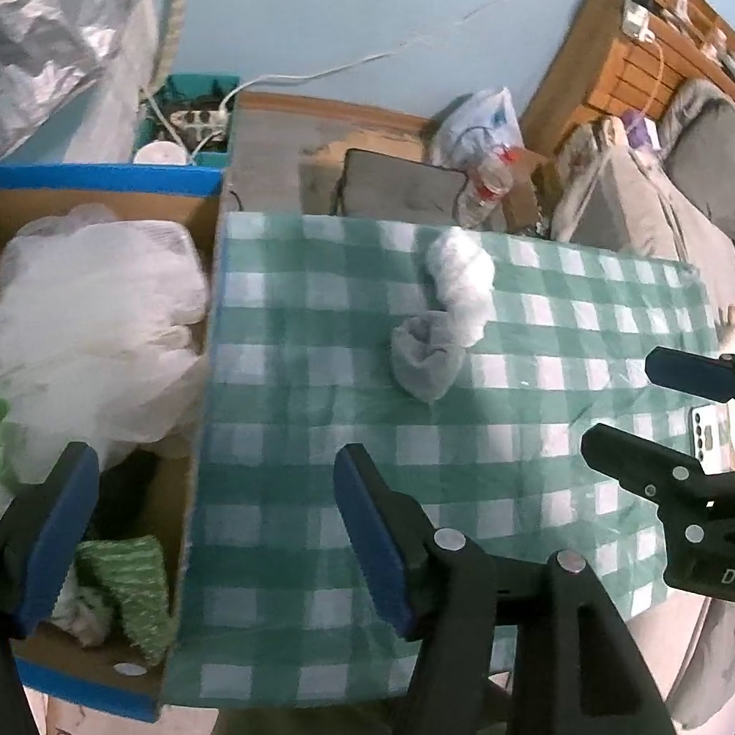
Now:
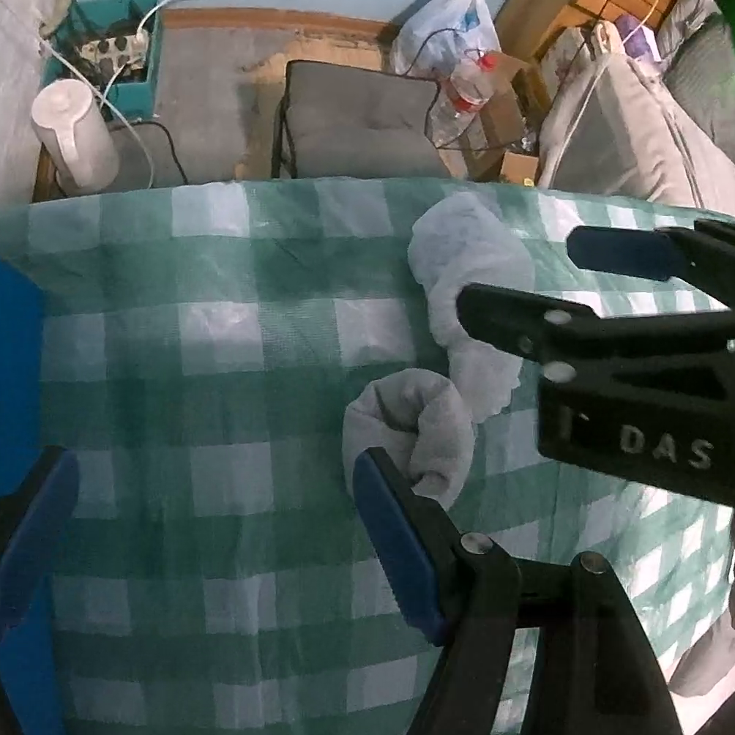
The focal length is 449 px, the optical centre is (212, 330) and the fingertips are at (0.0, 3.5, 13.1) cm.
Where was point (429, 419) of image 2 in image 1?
[436, 326]
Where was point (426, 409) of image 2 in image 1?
[434, 322]
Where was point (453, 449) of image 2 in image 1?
[450, 344]
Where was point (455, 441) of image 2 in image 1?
[449, 338]
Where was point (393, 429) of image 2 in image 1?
[415, 339]
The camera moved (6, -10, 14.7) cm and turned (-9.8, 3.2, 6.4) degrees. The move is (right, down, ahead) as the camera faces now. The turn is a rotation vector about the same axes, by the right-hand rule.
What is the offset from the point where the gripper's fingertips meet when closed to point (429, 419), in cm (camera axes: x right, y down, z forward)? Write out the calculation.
Match in image 1: (436, 326)
Lens distortion: too large to triangulate
Depth ≈ 14.3 cm
Right of the camera ≈ 7.6 cm
Down from the camera ≈ 3.1 cm
From the fingertips = (right, down, depth) − fingertips = (7.6, 3.1, 14.3) − (0.0, 3.5, 13.1) = (7.6, -0.4, 1.2) cm
Between the fingers? no
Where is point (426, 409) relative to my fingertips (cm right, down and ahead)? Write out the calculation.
Match in image 1: (434, 322)
Lens distortion: large, but it mostly cancels out here
Corrected for the turn = (434, 322) rotated by (9.8, -3.2, -6.4) degrees = (402, 222)
Disparity in y = 222 − 409 = -187 px
Pixels from centre = 222 − 330 = -108 px
Depth = (focal length × move down − pixels from centre × move ahead) ÷ disparity = (449 × (-10) − (-108) × 14.7) ÷ (-187) = (-4490 − (-1587.6)) ÷ (-187) = -2902.4 ÷ (-187) = 15.5 cm
Right of the camera ≈ 8.1 cm
Down from the camera ≈ 3.0 cm
From the fingertips = (right, down, depth) − fingertips = (8.1, 3.0, 15.5) − (0.0, 3.5, 13.1) = (8.1, -0.5, 2.4) cm
Between the fingers? no
